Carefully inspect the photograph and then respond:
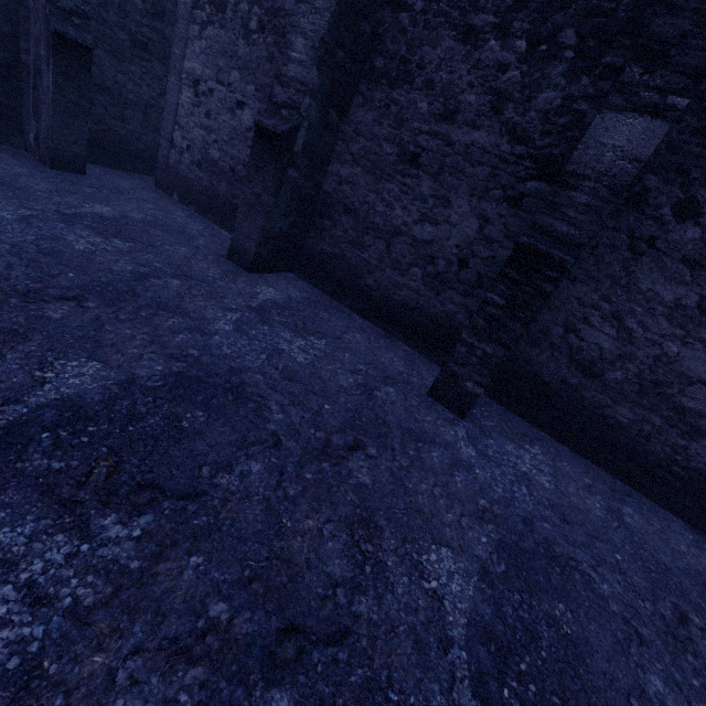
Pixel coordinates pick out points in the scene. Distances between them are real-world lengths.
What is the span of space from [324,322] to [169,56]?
8005 millimetres

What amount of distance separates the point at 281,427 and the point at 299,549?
3.80ft

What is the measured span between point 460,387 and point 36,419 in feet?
13.9

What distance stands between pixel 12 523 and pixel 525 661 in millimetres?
3186

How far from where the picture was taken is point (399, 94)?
17.7 feet

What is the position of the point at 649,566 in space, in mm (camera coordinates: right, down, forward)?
(3060, 2205, 3646)

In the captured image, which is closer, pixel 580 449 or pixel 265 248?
pixel 580 449

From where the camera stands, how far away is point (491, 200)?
5078 mm

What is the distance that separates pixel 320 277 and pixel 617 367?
16.3 ft

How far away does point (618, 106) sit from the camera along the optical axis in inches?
134

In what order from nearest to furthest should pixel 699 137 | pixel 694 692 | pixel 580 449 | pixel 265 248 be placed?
pixel 694 692 → pixel 699 137 → pixel 580 449 → pixel 265 248

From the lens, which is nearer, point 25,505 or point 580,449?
point 25,505

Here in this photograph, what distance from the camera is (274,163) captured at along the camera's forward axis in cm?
543

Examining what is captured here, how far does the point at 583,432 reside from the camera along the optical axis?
511cm

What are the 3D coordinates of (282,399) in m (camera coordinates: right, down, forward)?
(-0.72, 0.48, 3.64)

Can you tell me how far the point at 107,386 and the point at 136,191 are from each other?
6810 mm

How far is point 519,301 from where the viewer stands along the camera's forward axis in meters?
4.06

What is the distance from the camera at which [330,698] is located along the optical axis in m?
1.78

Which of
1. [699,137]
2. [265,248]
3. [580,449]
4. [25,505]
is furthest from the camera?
[265,248]

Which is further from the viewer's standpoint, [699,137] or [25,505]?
[699,137]

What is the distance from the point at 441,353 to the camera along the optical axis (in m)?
5.93

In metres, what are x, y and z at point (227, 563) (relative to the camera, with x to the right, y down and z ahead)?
(-0.75, 1.27, 2.13)

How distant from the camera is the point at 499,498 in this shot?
143 inches
